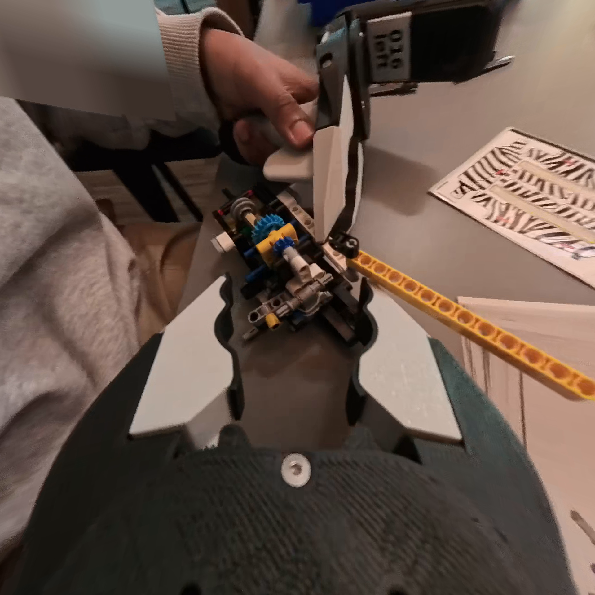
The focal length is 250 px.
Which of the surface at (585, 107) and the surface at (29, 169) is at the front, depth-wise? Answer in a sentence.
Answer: Of the surface at (29, 169) and the surface at (585, 107), the one nearer the lens is the surface at (29, 169).
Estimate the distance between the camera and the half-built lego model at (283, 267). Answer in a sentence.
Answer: From where the picture was taken, the half-built lego model at (283, 267) is about 0.140 metres away.
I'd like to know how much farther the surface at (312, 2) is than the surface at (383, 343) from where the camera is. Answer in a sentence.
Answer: The depth of the surface at (312, 2) exceeds that of the surface at (383, 343) by 0.253 metres.
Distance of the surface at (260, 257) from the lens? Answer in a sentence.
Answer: Relative to the camera, the surface at (260, 257) sits at a depth of 0.163 metres.
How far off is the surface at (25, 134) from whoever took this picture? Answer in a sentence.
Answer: Looking through the camera, the surface at (25, 134) is about 0.164 metres away.
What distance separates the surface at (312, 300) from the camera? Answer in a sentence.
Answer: The distance between the lens and the surface at (312, 300) is 0.147 metres.
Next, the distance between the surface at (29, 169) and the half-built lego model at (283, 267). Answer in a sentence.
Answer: The surface at (29, 169) and the half-built lego model at (283, 267) are 0.179 metres apart.
